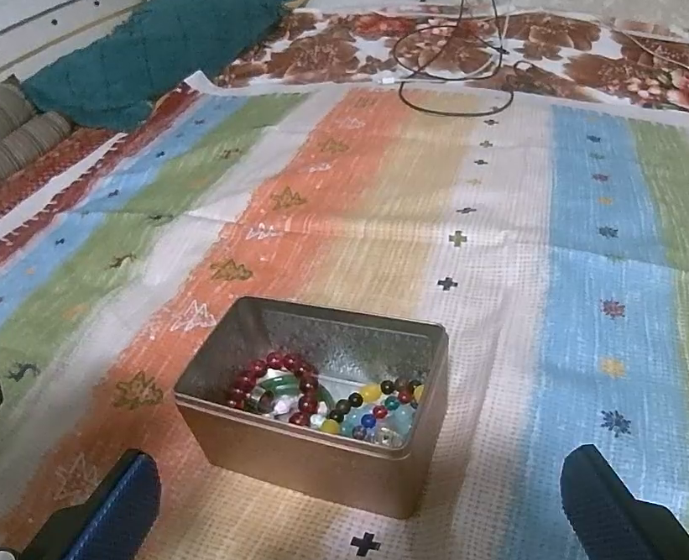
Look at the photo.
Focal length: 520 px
camera depth of the spot at 101,162: 73 cm.
which farther the spot at 655,17 or the spot at 514,248: The spot at 655,17.
the spot at 122,164 distance from viewpoint: 71 cm.
nearer the camera, the spot at 12,313 or the spot at 392,333: The spot at 392,333.
distance camera to the spot at 450,556: 23 cm.
